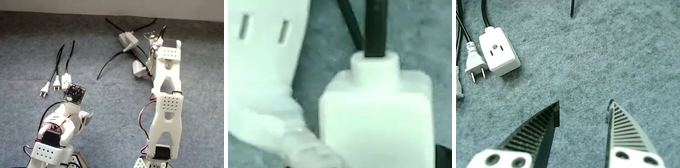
Q1. Is the camera closer to the point at column 258, row 165 than to the held socket near column 376, row 112? Return a boolean.
A1. False

Q2. Camera-to-point at column 425, row 138 range (m)?
A2. 0.095 m

Q3. Is the separation between the point at column 297, row 32 and the camera under 0.2 m? Return a boolean.
A3. True

Q4. If I drew a straight line from the held socket near column 376, row 112 to the point at column 407, row 131, how long would it be (m)?
A4. 0.010 m

Q5. What's the depth of the point at column 449, row 41 in this frame (m)?
A5. 0.125 m

Q6. distance camera the point at column 407, row 131
(Unit: m)
A6. 0.095 m

Q7. What is the depth value of the point at column 389, row 72 (m)?
A7. 0.094 m

Q8. What's the distance between the point at column 254, row 100 and the point at column 425, row 138 (m)?
A8. 0.049 m

